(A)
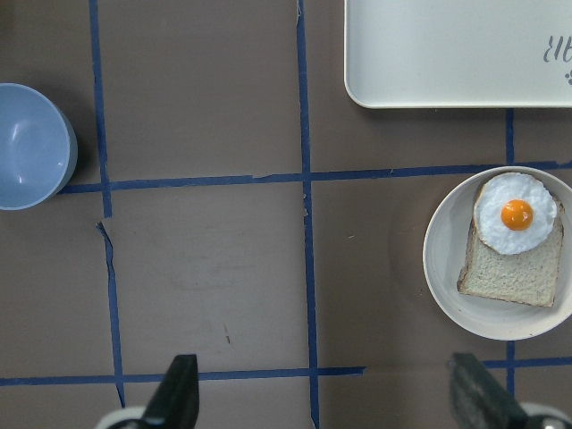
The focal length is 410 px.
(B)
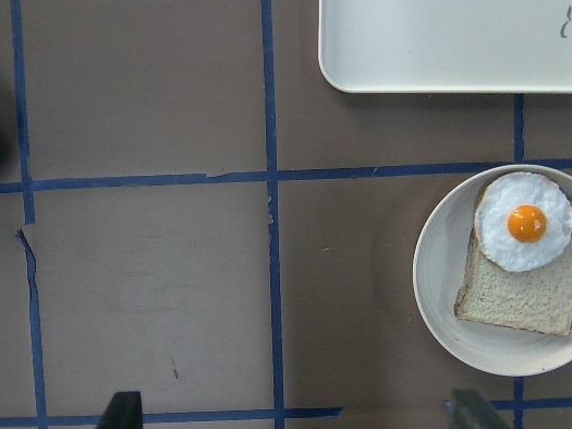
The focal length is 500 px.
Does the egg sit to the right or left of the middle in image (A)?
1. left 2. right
2
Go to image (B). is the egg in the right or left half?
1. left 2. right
2
